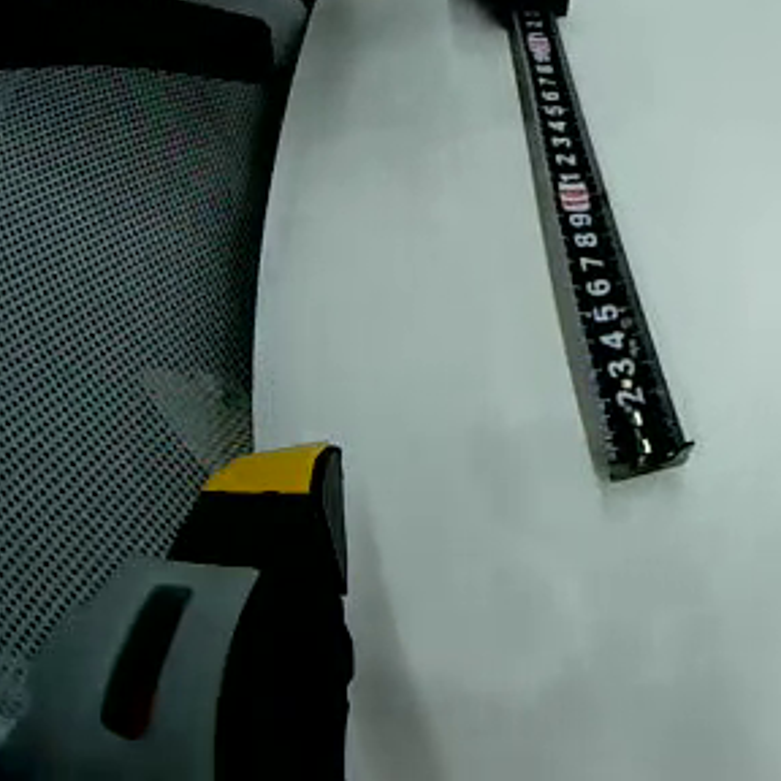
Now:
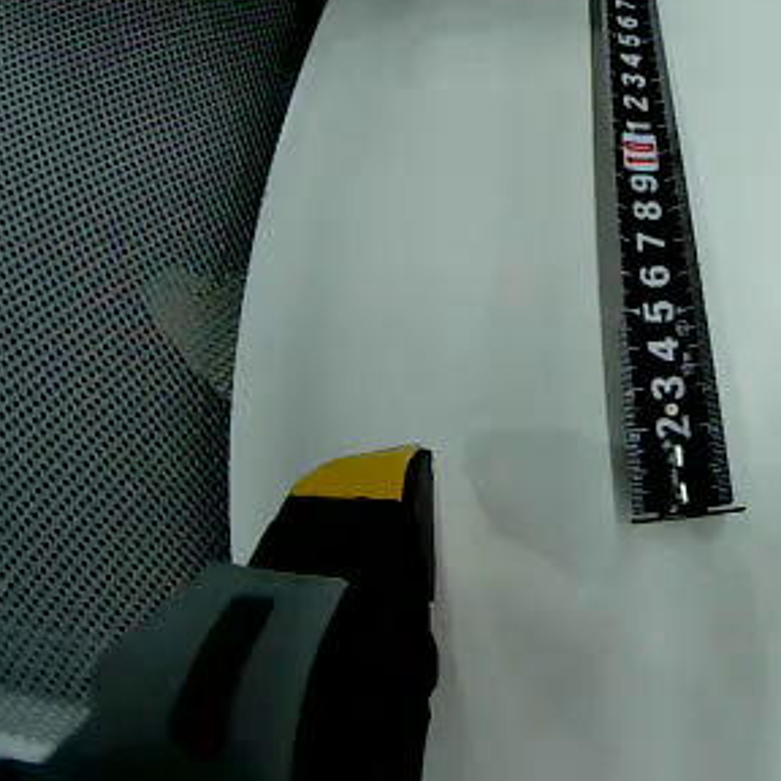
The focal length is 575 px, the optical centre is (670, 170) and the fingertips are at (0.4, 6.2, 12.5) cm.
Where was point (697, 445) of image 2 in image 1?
[651, 408]
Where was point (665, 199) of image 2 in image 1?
[599, 229]
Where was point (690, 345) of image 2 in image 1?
[633, 334]
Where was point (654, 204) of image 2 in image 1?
[591, 235]
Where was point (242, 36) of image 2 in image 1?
[221, 121]
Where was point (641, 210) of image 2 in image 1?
[581, 240]
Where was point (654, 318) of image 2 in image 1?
[603, 318]
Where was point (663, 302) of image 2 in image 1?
[608, 305]
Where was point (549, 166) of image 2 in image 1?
[500, 220]
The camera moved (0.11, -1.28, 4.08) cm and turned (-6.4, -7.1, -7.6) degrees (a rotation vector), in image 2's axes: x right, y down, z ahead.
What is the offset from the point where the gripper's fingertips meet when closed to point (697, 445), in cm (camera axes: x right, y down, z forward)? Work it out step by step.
Same point in image 1: (651, 408)
Lens distortion: large, but it mostly cancels out here
Without the rotation = (651, 408) rotated by (6.4, 7.1, 7.6) degrees = (696, 336)
Parallax in y = 336 - 445 = -109 px
Pixels from centre = 336 - 170 = 166 px
Depth = (focal length · move down - pixels from centre · move ahead) / parallax = (575 · (-1.28) - 166 · 4.08) / (-109) = (-736 - 677.28) / (-109) = -1413.28 / (-109) = 13.0 cm
Right of the camera ≈ 0.7 cm
Down from the camera ≈ 6.8 cm
From the fingertips = (right, down, depth) - fingertips = (0.7, 6.8, 13.0) - (0.4, 6.2, 12.5) = (0.3, 0.6, 0.5) cm
Would the fingertips close on that exact spot? yes
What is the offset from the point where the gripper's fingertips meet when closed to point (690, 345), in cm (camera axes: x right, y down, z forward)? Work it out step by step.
Same point in image 1: (633, 334)
Lens distortion: small
Without the rotation = (633, 334) rotated by (6.4, 7.1, 7.6) degrees = (688, 265)
Parallax in y = 265 - 345 = -80 px
Pixels from centre = 265 - 170 = 95 px
Depth = (focal length · move down - pixels from centre · move ahead) / parallax = (575 · (-1.28) - 95 · 4.08) / (-80) = (-736 - 387.6) / (-80) = -1123.6 / (-80) = 14.0 cm
Right of the camera = (x - centre x) · depth / focal length = (690 - 670) · 14.0 / 575 = 0.5 cm
Down from the camera = (y - centre y) · depth / focal length = (345 - 170) · 14.0 / 575 = 4.3 cm
From the fingertips = (right, down, depth) - fingertips = (0.5, 4.3, 14.0) - (0.4, 6.2, 12.5) = (0.1, -1.9, 1.5) cm
Would the fingertips close on that exact spot? maybe
